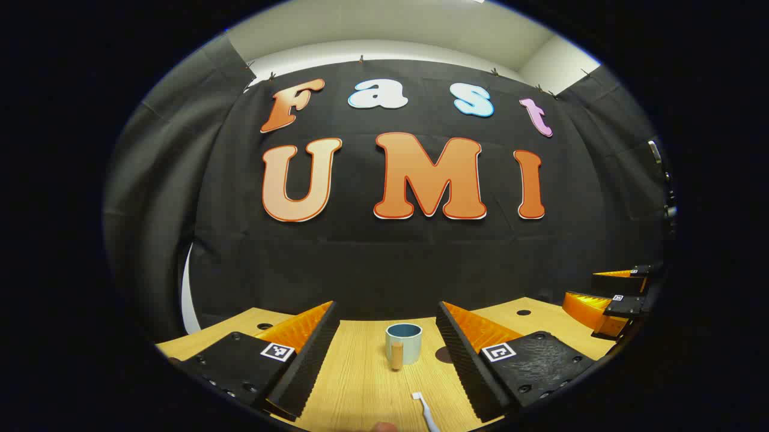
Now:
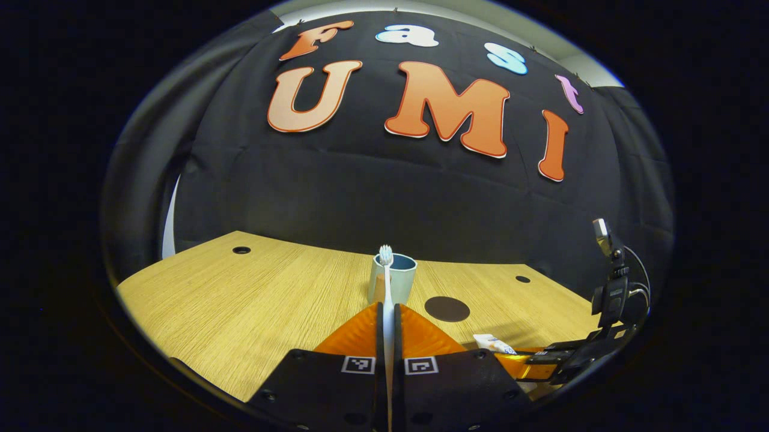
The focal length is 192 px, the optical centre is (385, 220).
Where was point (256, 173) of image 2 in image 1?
[263, 256]
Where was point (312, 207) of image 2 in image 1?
[322, 287]
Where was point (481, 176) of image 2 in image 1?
[467, 236]
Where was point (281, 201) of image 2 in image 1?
[291, 283]
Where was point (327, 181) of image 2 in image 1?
[332, 264]
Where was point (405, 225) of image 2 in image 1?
[408, 293]
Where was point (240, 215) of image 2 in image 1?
[255, 295]
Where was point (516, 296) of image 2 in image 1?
[519, 330]
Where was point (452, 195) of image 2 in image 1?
[444, 260]
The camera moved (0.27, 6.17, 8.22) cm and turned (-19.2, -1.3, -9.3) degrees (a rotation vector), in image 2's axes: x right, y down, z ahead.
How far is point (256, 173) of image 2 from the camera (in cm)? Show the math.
Same point in image 1: (263, 256)
Lens distortion: too large to triangulate
Depth by eye ≈ 54.6 cm
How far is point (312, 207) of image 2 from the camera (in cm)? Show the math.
Same point in image 1: (322, 287)
Lens distortion: too large to triangulate
Depth by eye ≈ 58.5 cm
